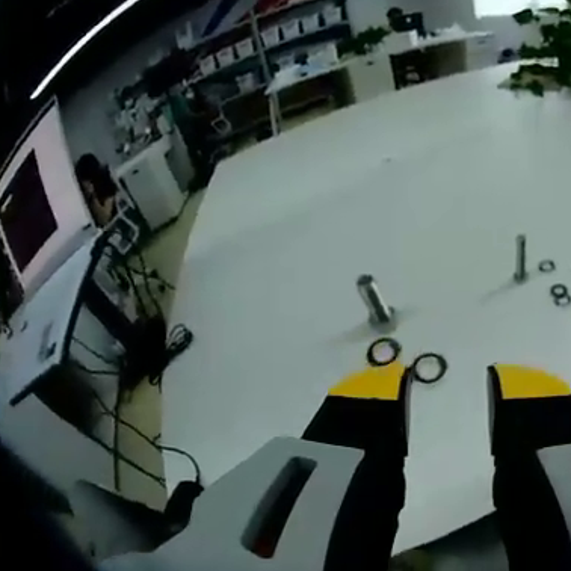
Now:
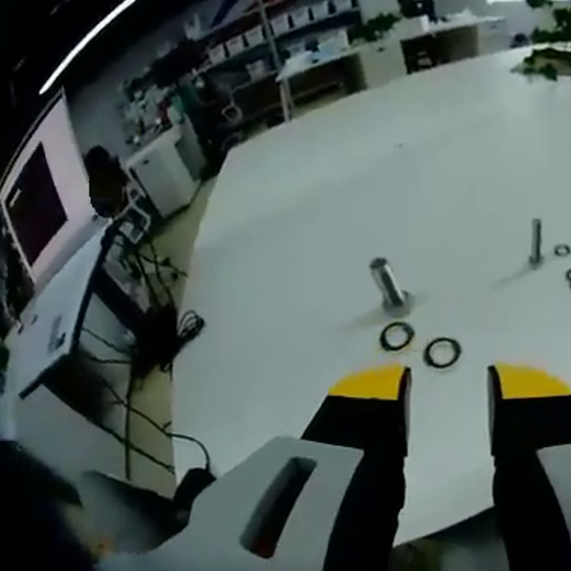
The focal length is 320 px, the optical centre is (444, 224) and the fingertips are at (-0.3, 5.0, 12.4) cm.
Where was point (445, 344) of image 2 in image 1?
[431, 360]
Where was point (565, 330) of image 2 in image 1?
[551, 343]
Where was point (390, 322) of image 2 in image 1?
[377, 338]
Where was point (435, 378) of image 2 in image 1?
[423, 392]
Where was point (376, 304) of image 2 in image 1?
[363, 320]
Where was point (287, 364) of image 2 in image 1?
[276, 378]
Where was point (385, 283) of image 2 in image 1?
[372, 299]
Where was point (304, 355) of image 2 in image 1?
[293, 369]
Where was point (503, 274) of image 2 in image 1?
[490, 288]
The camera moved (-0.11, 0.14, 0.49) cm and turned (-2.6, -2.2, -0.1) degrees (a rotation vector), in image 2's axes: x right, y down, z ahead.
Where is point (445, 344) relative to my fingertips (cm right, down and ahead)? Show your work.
Same point in image 1: (431, 360)
Lens distortion: small
Without the rotation = (431, 360) rotated by (2.6, 2.2, 0.1) degrees = (443, 343)
Shift in x = 443 - 445 = -2 px, too small to triangulate
Estimated depth ≈ 28.9 cm
Right of the camera ≈ 0.1 cm
Down from the camera ≈ 11.4 cm
From the fingertips = (right, down, depth) - fingertips = (0.1, 11.4, 28.9) - (-0.3, 5.0, 12.4) = (0.4, 6.4, 16.5) cm
Between the fingers? no
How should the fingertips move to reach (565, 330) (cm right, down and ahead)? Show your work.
Same point in image 1: (551, 343)
Lens distortion: too large to triangulate
Estimated depth ≈ 27.5 cm
Right of the camera ≈ 11.4 cm
Down from the camera ≈ 9.9 cm
From the fingertips = (right, down, depth) - fingertips = (11.4, 9.9, 27.5) - (-0.3, 5.0, 12.4) = (11.7, 4.9, 15.1) cm
Between the fingers? no
